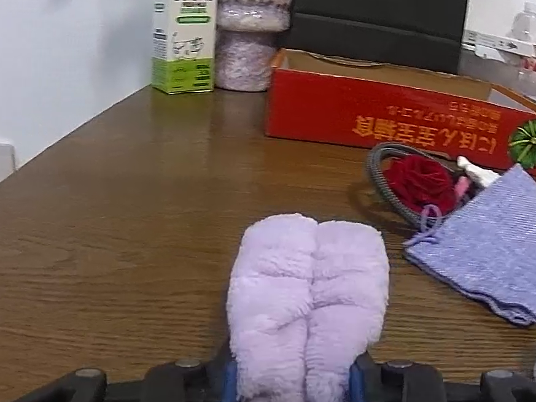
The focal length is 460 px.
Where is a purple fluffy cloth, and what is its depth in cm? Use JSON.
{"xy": [309, 286], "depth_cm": 13.9}
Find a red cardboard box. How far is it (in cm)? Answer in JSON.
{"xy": [322, 100], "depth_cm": 43.6}
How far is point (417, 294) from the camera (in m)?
0.238
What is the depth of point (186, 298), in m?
0.216
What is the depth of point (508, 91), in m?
0.584
